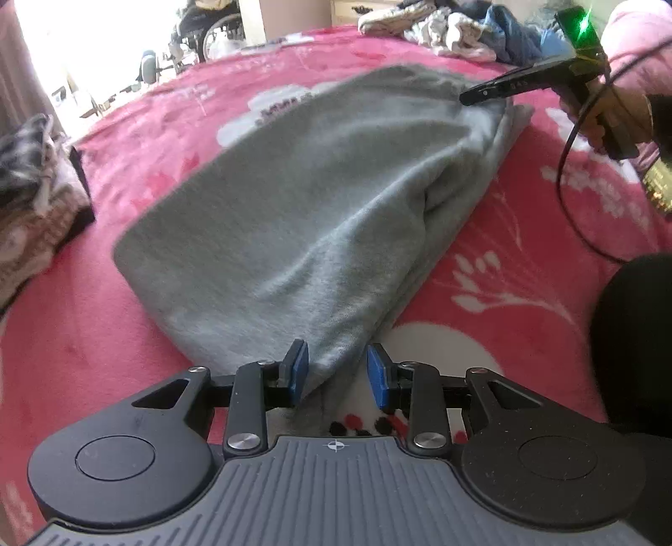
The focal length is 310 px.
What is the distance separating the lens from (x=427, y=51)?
1.889ft

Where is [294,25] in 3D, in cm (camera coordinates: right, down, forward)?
(-24.0, -140.4, 133.5)

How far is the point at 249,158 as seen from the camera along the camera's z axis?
0.857 ft

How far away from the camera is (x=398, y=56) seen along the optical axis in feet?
1.783

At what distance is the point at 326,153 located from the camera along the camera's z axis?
0.271 m

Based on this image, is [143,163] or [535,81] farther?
[143,163]

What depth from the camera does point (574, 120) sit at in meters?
0.231

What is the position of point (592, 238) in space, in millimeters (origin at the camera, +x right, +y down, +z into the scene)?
(253, -38, 234)

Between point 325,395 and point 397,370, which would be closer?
point 397,370

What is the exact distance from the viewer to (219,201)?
0.237m

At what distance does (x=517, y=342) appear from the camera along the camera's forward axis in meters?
0.192

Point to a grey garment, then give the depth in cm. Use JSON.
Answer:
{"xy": [293, 219], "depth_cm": 23.9}

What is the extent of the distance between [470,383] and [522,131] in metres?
0.381

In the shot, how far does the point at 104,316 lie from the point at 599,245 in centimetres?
46.0

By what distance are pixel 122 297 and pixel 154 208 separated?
8.3 centimetres

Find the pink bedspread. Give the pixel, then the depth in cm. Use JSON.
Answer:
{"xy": [504, 269], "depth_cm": 22.2}

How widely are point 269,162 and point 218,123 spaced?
0.205 m

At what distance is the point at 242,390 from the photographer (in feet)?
0.282
